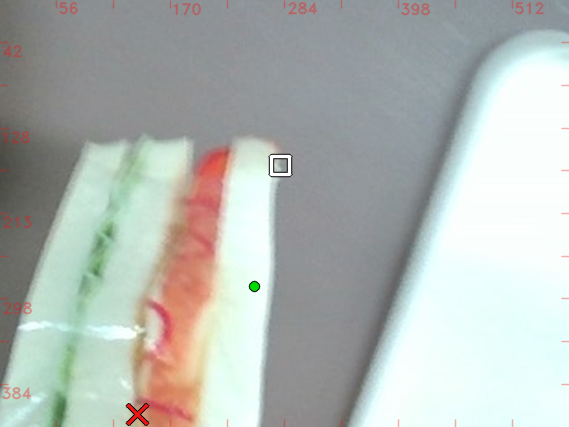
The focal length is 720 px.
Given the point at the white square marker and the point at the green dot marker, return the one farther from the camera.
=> point at the white square marker
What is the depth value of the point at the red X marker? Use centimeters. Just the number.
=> 13.1
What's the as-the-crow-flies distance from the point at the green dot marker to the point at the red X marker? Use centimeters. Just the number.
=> 3.9
